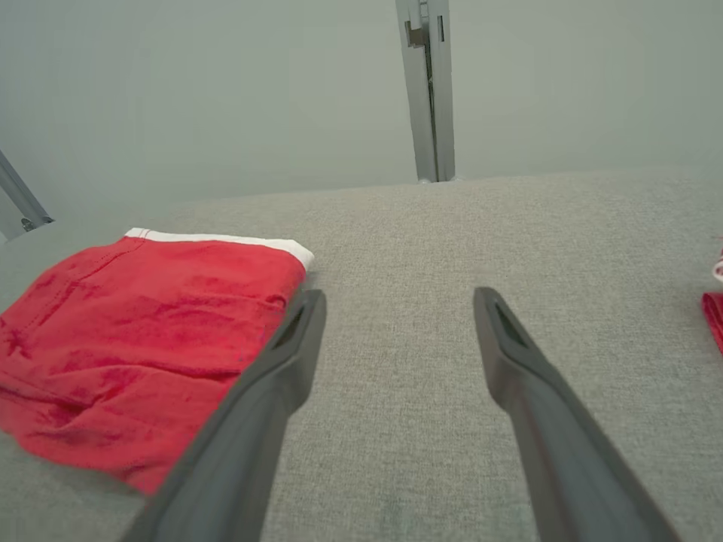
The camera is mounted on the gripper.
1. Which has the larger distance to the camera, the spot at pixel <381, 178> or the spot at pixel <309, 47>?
the spot at pixel <381, 178>
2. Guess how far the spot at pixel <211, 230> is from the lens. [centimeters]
roughly 39.8 cm
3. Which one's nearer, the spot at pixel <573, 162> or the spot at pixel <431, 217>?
the spot at pixel <431, 217>
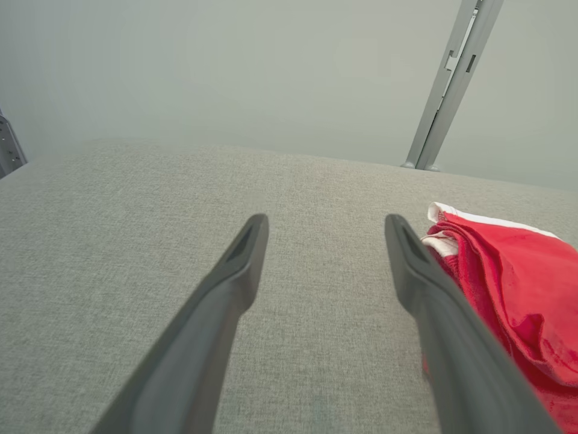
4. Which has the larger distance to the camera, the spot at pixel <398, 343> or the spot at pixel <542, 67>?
the spot at pixel <542, 67>
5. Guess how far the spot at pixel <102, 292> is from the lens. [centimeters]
roughly 21.0 cm
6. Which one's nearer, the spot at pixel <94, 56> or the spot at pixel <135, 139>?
the spot at pixel <135, 139>
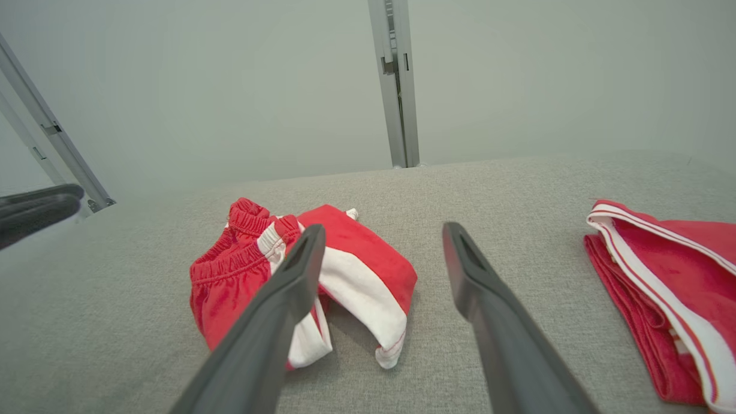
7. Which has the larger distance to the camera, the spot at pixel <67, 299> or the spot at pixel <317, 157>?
the spot at pixel <317, 157>
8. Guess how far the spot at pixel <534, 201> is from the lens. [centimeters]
roughly 32.6 cm
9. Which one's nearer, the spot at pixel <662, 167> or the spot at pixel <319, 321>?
the spot at pixel <319, 321>
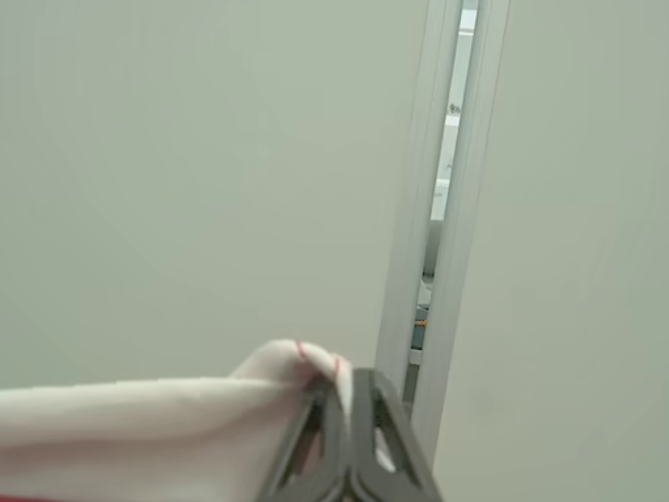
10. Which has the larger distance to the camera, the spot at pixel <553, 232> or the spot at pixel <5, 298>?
the spot at pixel <5, 298>
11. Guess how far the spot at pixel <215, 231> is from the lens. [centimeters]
roughly 73.7 cm
